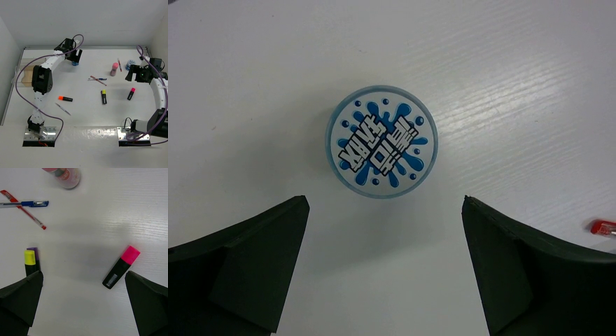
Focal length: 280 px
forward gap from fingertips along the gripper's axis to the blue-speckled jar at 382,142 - 2.9 centimeters.
